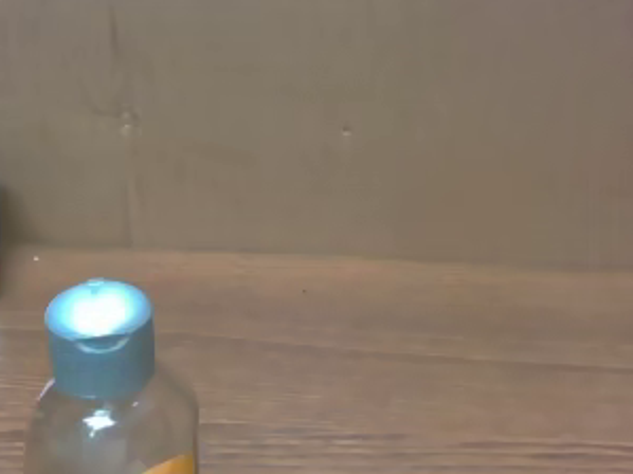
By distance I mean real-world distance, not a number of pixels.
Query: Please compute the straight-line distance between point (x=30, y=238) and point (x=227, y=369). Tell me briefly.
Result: distance from point (x=30, y=238) to point (x=227, y=369) is roughly 29.5 cm
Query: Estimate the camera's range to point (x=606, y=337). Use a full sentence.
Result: In this image, the depth of point (x=606, y=337) is roughly 52.1 cm.
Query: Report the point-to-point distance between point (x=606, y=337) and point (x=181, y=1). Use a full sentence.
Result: In the real scene, point (x=606, y=337) and point (x=181, y=1) are separated by 41.7 cm, point to point.
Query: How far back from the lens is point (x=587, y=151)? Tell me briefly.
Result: Point (x=587, y=151) appears at a camera distance of 60.0 cm.
